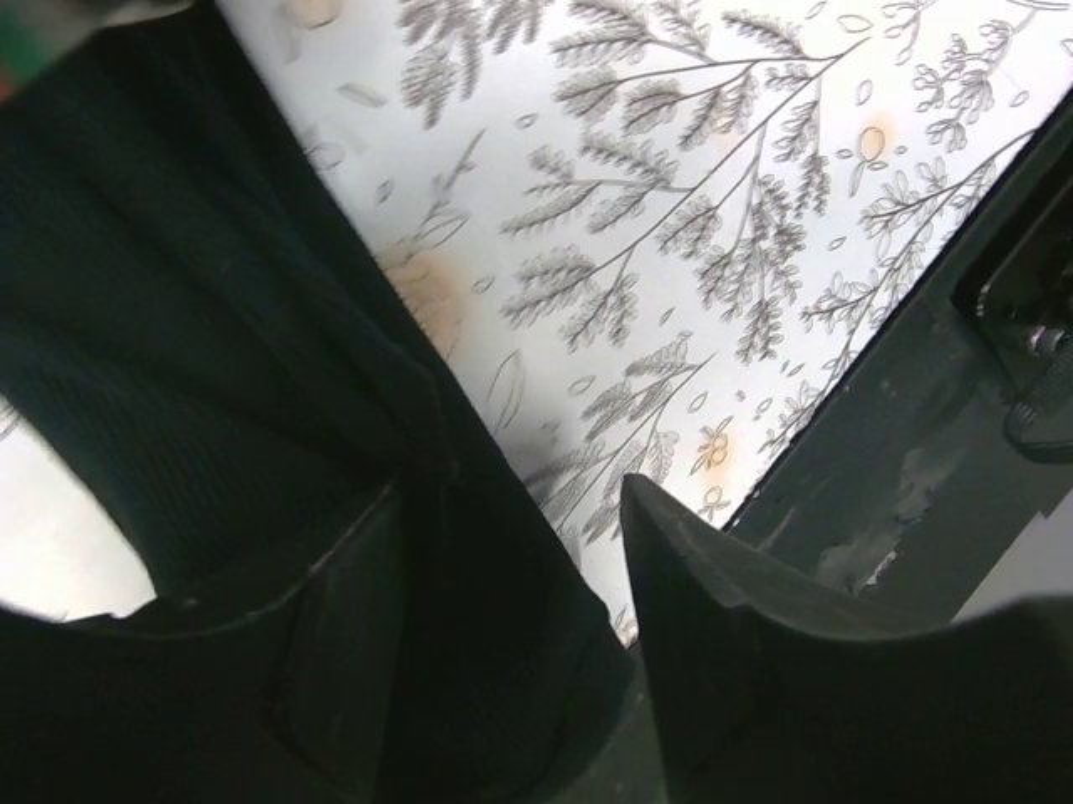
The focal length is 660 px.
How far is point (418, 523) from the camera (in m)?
0.156
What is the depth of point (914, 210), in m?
0.194
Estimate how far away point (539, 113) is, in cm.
14.7
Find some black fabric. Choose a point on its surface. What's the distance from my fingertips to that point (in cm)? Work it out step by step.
Where the fingertips would meet: pixel (517, 487), depth ≈ 14.9 cm
Black fabric: pixel (210, 347), depth ≈ 13.3 cm
Forward = object depth - fingertip depth = 13.3 - 14.9 = -1.6 cm
Right of the fingertips ≈ -6.2 cm
Down from the fingertips ≈ -3.0 cm
Distance = sqrt(forward^2 + right^2 + down^2) = sqrt((-1.6)^2 + (-6.2)^2 + (-3.0)^2) = 7.1 cm
